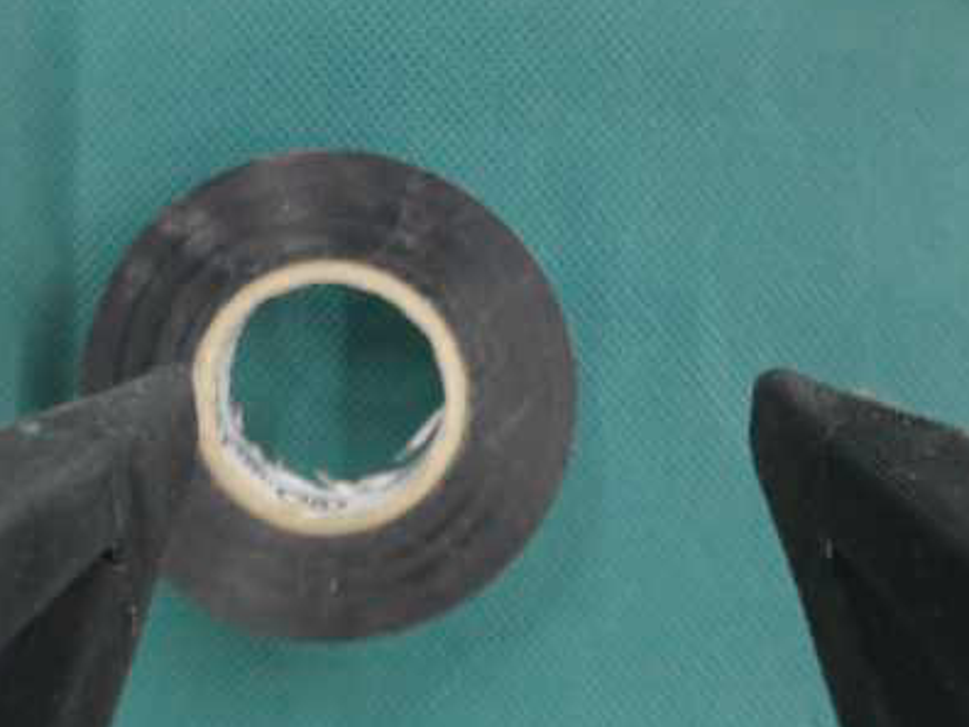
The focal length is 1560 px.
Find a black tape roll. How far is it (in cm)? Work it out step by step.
Pixel: (285, 556)
Endpoints: (238, 167), (441, 610)
Size in pixels = √((441 − 238)² + (610 − 167)²) = 487 px
Physical size ≈ 6.6 cm
Distance from the camera = focal length × physical size ÷ size in pixels = 1560 × 6.6 ÷ 487 = 21.1 cm
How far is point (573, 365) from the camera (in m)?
0.21
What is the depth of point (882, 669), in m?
0.14
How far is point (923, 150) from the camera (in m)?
0.23
